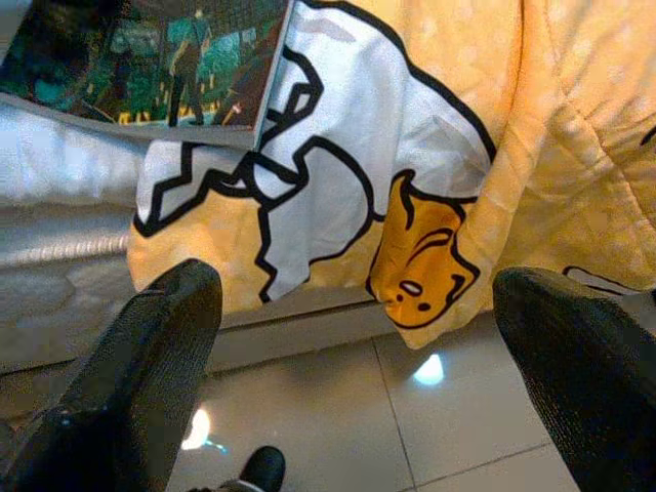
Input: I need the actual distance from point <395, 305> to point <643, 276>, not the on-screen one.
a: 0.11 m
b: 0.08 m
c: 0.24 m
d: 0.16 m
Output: c: 0.24 m
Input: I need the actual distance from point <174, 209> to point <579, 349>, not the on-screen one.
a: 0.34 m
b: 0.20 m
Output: b: 0.20 m
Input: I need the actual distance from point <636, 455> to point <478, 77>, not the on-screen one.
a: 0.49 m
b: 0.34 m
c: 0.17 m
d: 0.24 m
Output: d: 0.24 m
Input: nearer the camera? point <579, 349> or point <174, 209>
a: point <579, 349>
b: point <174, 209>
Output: a: point <579, 349>
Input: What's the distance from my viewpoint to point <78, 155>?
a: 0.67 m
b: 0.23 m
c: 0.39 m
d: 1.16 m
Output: b: 0.23 m
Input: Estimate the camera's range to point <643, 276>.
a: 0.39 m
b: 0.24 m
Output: a: 0.39 m
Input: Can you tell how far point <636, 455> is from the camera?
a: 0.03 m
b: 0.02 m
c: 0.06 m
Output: c: 0.06 m
